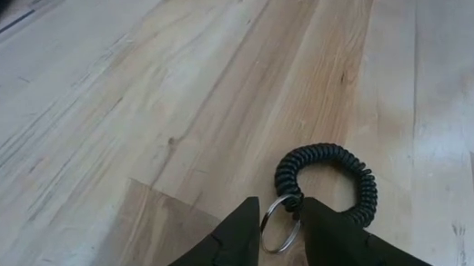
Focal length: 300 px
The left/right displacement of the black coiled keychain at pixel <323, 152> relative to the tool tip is 2 centimetres right.
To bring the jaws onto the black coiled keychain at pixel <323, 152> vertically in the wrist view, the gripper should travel 1 centimetre up.
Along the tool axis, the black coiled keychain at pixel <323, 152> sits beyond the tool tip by 4 centimetres.
